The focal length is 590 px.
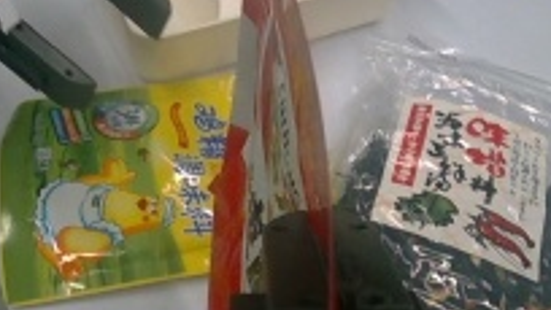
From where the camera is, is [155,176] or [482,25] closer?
[155,176]

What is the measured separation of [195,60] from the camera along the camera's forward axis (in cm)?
41.3

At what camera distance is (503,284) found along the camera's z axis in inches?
12.56

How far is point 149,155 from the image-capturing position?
1.184 feet

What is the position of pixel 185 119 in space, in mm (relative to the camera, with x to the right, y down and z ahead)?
(-59, -22, 388)

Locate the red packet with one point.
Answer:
(266, 93)

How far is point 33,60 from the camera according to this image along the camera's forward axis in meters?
0.245

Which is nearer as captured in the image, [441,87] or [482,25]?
[441,87]

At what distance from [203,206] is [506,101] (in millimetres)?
227

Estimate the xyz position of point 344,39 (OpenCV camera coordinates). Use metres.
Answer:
(0.054, -0.091, 0.476)

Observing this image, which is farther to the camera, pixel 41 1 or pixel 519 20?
pixel 519 20

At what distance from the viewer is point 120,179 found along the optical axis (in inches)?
13.69

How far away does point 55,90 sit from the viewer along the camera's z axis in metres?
0.252

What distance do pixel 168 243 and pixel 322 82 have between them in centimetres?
18.2

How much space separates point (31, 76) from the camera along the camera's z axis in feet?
0.830

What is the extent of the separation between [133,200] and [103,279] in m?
0.048

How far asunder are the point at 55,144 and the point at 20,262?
0.256 feet

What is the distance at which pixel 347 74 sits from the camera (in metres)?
0.452
